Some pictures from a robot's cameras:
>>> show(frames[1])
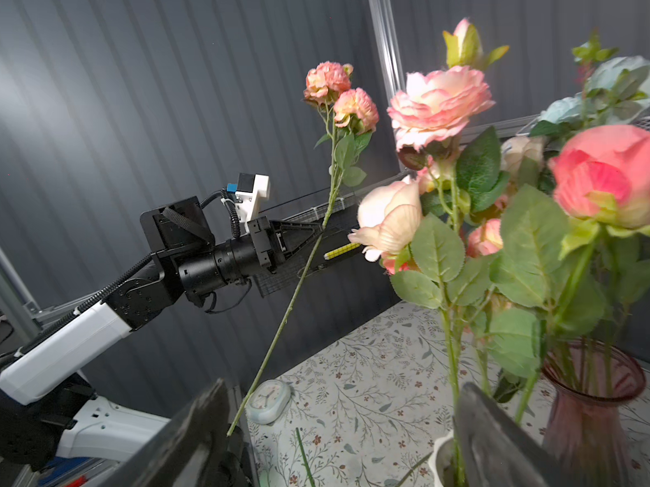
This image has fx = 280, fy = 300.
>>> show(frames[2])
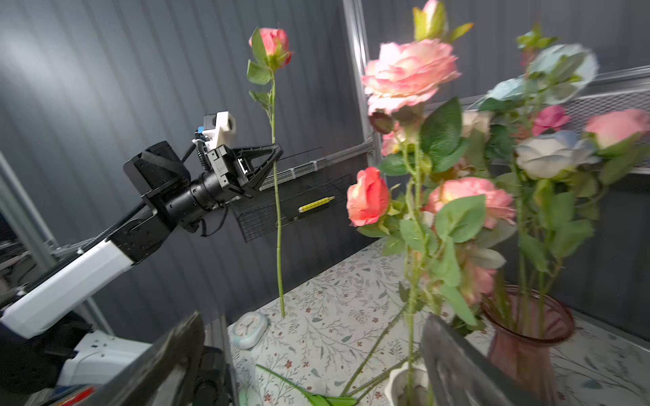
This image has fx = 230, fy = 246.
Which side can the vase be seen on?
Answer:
Right
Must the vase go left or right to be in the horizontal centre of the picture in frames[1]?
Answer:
Left
